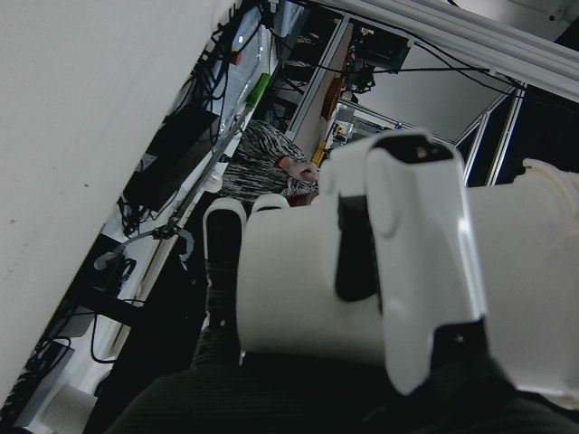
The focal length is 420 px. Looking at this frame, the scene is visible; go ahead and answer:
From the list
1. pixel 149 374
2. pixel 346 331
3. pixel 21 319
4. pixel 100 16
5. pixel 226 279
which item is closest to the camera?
pixel 346 331

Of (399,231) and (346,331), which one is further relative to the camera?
(346,331)

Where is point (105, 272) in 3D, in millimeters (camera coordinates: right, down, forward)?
(-288, 81, 651)

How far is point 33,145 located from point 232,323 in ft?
1.03

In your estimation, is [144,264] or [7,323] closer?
[7,323]

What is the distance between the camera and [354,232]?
10.6 centimetres

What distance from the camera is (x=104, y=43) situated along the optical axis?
410 millimetres

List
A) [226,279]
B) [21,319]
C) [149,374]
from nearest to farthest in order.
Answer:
[226,279] < [21,319] < [149,374]

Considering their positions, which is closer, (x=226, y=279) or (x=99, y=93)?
(x=226, y=279)

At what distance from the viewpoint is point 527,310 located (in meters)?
0.11

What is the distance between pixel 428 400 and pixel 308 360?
4.6cm

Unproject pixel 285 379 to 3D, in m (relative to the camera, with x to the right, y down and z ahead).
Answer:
(-0.001, 0.040, 0.105)

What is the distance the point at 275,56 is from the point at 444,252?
4.168 feet

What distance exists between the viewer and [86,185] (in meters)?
0.48

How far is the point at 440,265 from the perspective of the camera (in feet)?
0.27

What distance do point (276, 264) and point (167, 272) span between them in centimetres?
63.4

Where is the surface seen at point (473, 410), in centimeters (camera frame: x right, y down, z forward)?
(3.2, 3.3, 7.3)

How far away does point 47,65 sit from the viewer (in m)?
0.35

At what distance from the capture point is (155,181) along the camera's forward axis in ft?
2.10

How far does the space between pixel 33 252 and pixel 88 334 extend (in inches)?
14.49

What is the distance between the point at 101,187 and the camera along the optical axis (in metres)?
0.51

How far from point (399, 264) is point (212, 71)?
0.78 metres

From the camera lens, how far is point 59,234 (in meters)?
0.47
